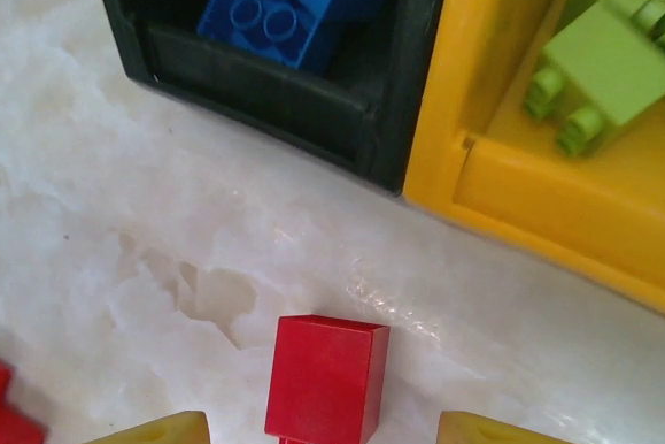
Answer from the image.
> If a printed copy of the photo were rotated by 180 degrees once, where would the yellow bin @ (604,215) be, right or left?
Left.
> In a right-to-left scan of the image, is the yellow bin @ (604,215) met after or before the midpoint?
Before.
